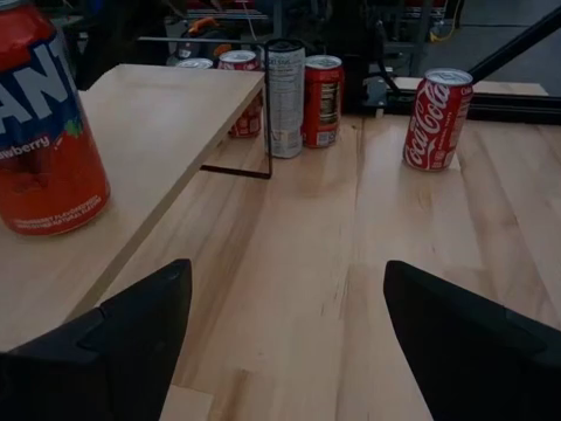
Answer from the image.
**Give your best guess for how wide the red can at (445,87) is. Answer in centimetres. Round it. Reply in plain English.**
Width-wise, the red can at (445,87) comes in at 6 cm.

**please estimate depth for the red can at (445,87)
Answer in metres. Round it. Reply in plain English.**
The distance from the camera to the red can at (445,87) is 0.45 m.

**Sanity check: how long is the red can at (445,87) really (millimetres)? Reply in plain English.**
A ruler laid along the red can at (445,87) would read about 131 mm.

